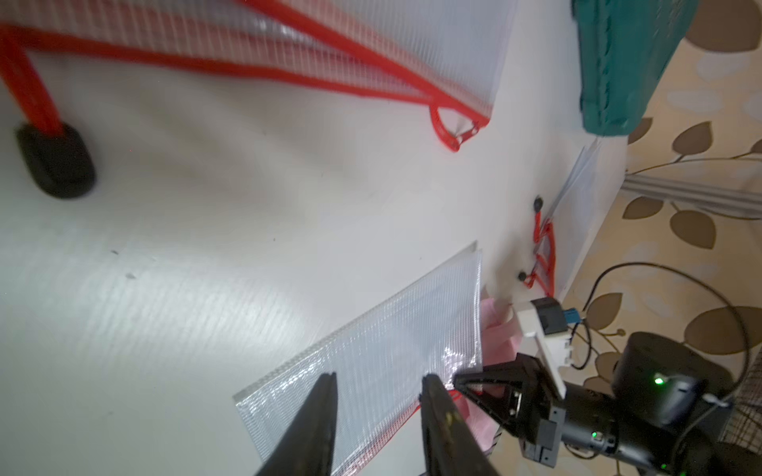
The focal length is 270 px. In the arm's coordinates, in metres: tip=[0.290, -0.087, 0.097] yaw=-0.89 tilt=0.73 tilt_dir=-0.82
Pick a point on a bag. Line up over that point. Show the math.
Bag: pixel (391, 350)
Going straight down, the gripper lands at: (283, 284)
Gap right in the image ~ 0.087 m
Gap up in the image ~ -0.106 m
Image right, in the arm's axes = (cos(yaw), sin(yaw)) = (cos(-0.89), sin(-0.89)) = (0.629, -0.777)
Image up, in the arm's axes = (-sin(yaw), cos(yaw)) = (0.777, 0.629)
Move = gap right * image right + gap up * image up = 0.087 * (0.629, -0.777) + (-0.106) * (0.777, 0.629) = (-0.028, -0.134) m
Target = tip + move = (0.290, -0.087) + (-0.028, -0.134) = (0.262, -0.221) m
Length of the move = sqrt((-0.028)**2 + (-0.134)**2) = 0.137 m
Lined up already (within 0.02 m)? 0.137 >= 0.02, so no
